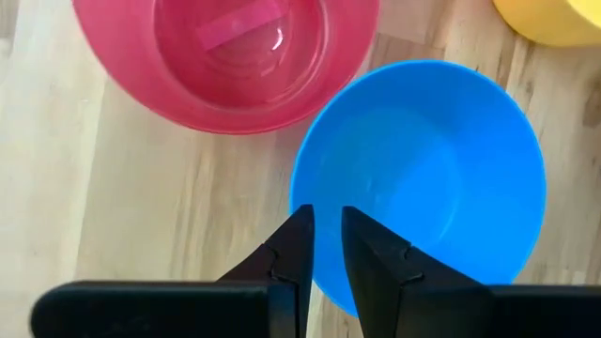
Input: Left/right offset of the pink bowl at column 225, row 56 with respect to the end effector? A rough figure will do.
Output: Left by 5 cm
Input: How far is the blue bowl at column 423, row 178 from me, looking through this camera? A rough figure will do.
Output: 18 cm
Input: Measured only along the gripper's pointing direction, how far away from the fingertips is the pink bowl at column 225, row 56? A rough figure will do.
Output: 8 cm
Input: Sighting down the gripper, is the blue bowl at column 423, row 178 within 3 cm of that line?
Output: No
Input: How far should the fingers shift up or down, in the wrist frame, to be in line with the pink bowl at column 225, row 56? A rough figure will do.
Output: Up by 6 cm
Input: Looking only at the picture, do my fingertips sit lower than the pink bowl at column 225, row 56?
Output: Yes
